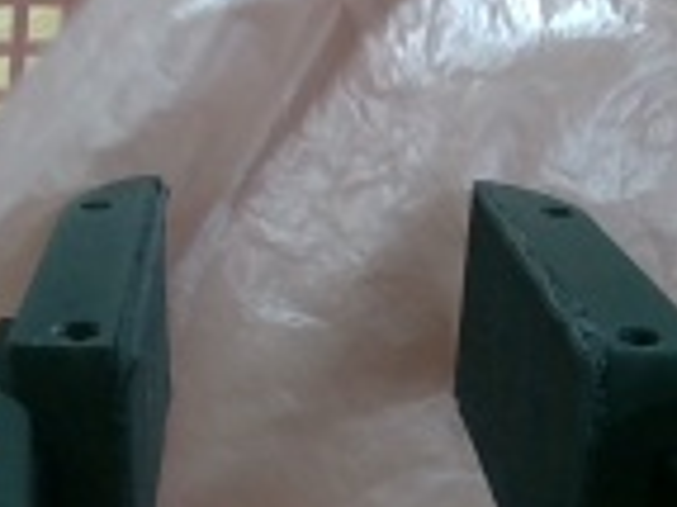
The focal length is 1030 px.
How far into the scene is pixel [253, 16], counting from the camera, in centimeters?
~12.1 cm

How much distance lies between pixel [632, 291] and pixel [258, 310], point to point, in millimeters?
~48 mm

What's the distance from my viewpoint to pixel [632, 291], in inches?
~3.5 in

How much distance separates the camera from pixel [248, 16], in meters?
~0.121 m

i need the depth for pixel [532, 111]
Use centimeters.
~13.4 cm

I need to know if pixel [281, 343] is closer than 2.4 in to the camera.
nope

